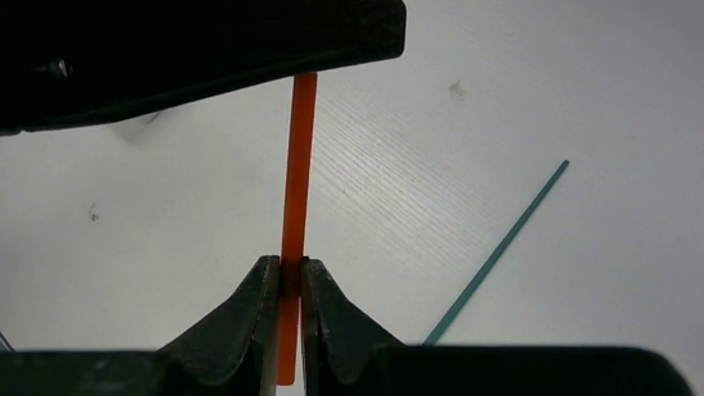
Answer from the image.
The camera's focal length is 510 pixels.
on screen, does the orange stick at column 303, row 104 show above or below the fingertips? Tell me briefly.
The orange stick at column 303, row 104 appears above the fingertips in the frame.
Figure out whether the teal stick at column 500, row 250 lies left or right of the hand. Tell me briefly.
Right, I think.
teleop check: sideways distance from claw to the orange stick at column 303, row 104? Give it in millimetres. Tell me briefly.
Probably 3 mm to the right.
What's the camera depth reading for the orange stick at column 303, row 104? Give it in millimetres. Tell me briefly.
Around 133 mm.
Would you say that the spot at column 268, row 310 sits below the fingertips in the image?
Yes.
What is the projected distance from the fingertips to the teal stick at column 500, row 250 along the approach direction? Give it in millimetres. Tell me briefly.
That'd be 143 mm.
